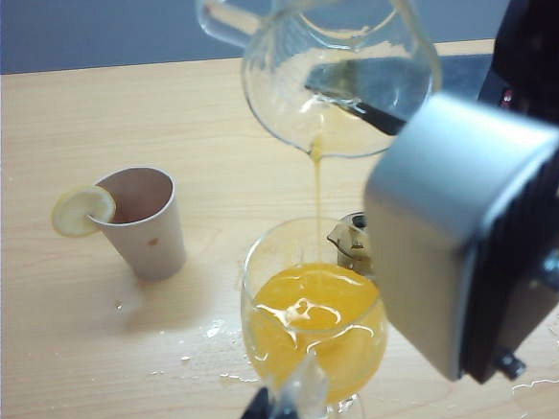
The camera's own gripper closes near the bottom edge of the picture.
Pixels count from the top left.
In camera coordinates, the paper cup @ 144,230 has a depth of 14.6 inches.
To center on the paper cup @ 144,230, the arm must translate left.
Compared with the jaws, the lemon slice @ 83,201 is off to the left.
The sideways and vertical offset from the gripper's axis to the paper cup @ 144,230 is 5.4 inches left and 3.9 inches down.
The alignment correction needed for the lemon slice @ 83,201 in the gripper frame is 7.2 inches left and 2.9 inches down.
